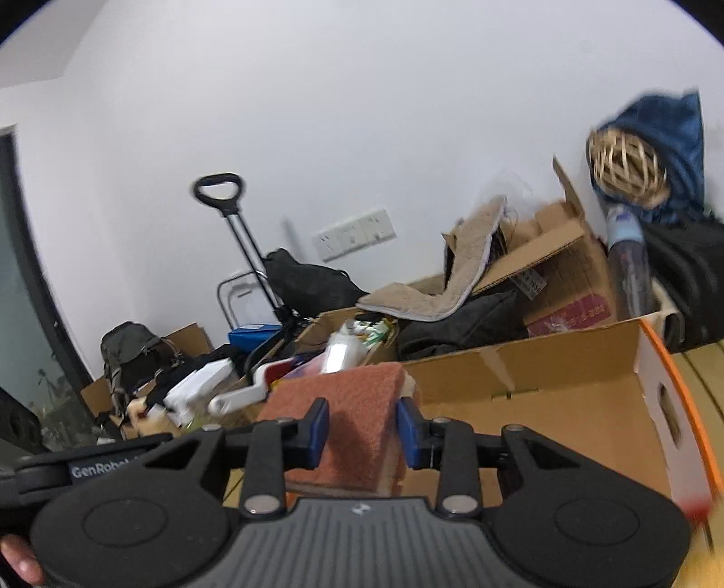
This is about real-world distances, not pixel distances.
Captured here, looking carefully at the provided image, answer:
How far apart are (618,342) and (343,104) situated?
2.916 feet

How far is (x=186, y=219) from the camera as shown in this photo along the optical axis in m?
1.16

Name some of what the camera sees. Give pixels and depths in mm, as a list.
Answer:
- sponge (348,420): 146 mm

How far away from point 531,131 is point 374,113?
0.42 m

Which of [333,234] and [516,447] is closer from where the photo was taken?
[516,447]

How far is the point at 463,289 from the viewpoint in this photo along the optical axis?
0.48 metres

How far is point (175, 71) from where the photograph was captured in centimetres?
86.9

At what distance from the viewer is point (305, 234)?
40.58 inches

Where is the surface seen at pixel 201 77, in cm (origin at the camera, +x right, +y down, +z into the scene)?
(-58.7, -90.3, 86.2)

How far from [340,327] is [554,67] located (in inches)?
34.01

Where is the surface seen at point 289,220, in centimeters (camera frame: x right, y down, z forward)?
(-23.7, -33.9, 102.6)

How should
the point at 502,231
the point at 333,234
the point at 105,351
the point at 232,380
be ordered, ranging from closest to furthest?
the point at 232,380, the point at 502,231, the point at 333,234, the point at 105,351

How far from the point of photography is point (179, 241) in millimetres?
1215

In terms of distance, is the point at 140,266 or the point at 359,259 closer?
the point at 359,259

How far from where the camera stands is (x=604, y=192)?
582 millimetres

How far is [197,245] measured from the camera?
1.19 meters

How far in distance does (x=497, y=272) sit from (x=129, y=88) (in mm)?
1679

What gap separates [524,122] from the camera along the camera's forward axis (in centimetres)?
66.2
